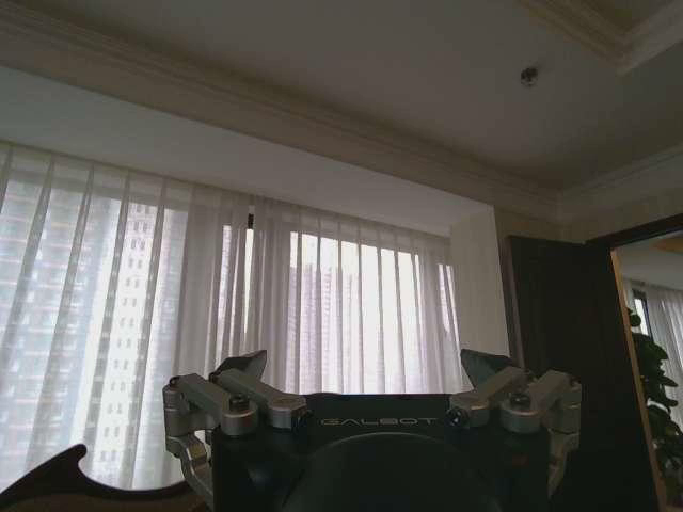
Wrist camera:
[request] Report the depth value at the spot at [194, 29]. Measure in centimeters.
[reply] 164.9 centimeters
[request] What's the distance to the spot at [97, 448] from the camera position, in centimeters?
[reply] 207.6 centimeters
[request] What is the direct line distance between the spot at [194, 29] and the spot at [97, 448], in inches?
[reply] 79.0 inches
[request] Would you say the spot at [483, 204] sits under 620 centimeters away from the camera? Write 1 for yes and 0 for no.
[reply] 1
